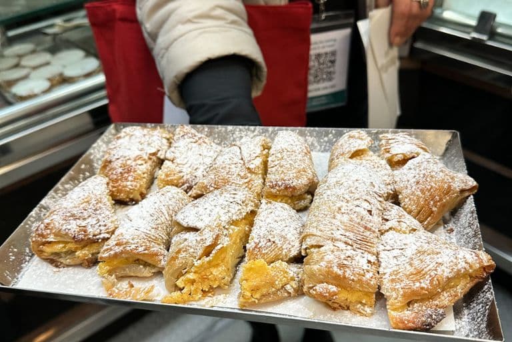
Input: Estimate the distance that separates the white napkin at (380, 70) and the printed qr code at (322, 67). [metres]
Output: 0.109 m
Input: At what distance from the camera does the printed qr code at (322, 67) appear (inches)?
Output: 36.1 in
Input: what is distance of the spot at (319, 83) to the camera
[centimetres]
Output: 93.3 cm
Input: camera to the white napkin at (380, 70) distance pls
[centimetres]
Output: 82.8 cm
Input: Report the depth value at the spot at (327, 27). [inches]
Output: 34.8 in
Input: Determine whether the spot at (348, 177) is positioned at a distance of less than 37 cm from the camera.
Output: nope
